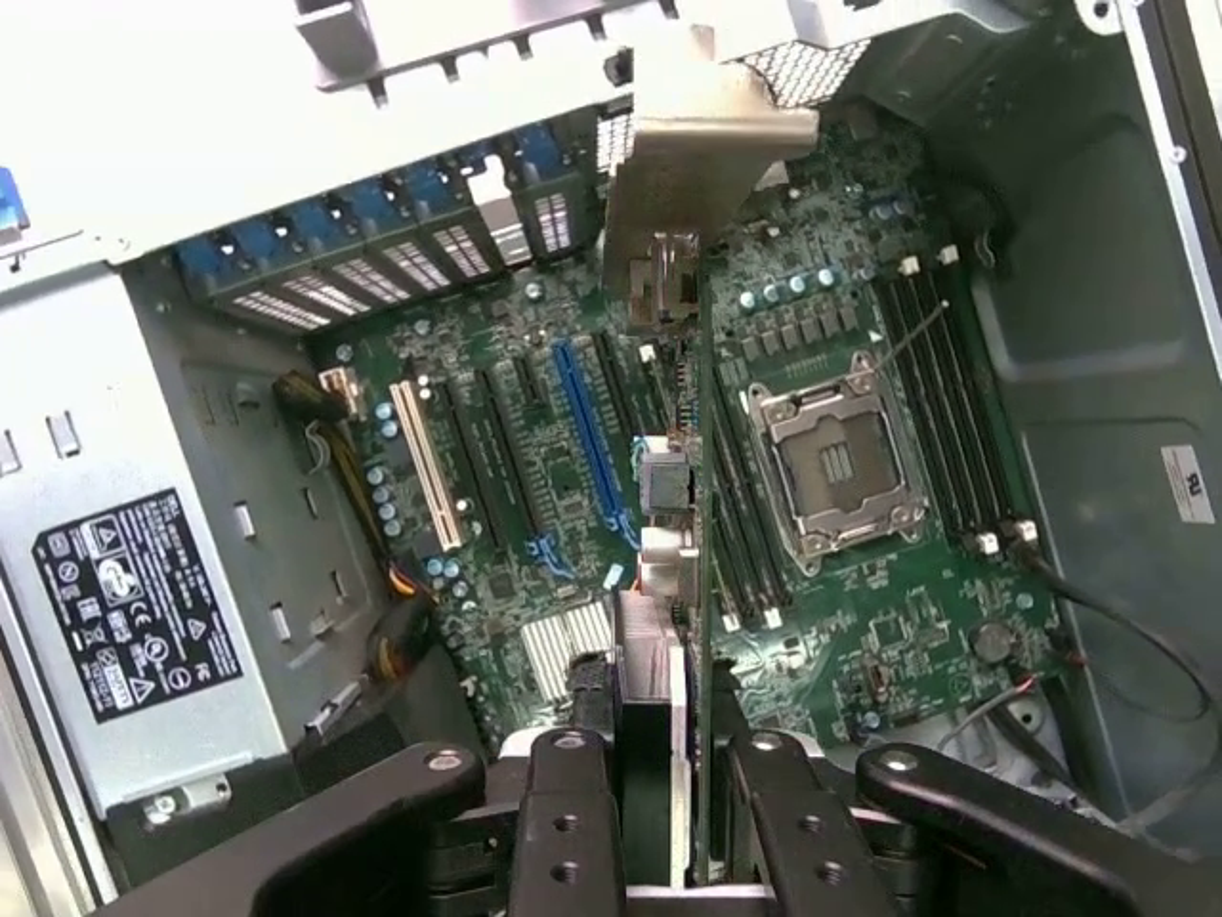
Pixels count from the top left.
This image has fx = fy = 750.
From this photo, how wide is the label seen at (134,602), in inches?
approx. 2.0 in
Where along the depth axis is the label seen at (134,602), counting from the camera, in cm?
approx. 23.9 cm
